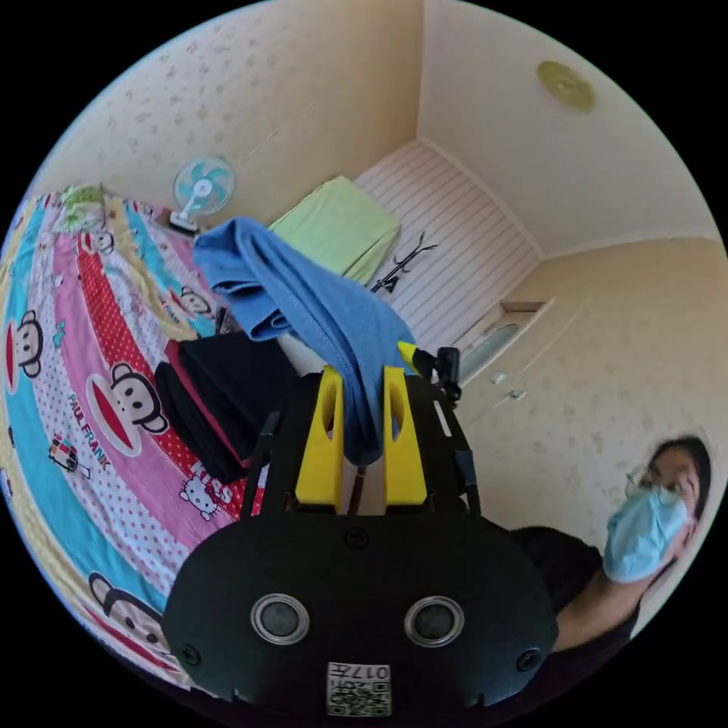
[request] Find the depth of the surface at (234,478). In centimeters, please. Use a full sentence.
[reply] The surface at (234,478) is at a depth of 36.6 cm.
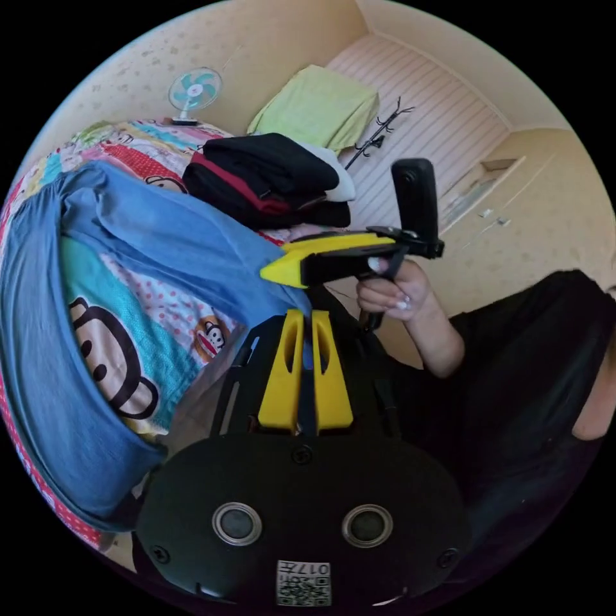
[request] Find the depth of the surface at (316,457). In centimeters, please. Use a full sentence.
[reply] The surface at (316,457) is at a depth of 4.5 cm.
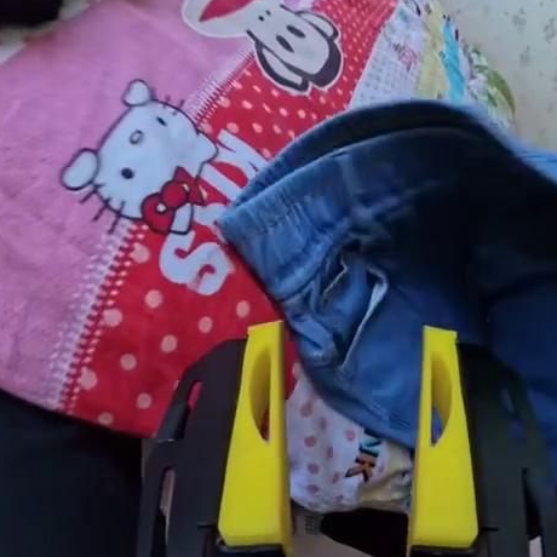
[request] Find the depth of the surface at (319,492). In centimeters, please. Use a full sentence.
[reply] The surface at (319,492) is at a depth of 21.3 cm.
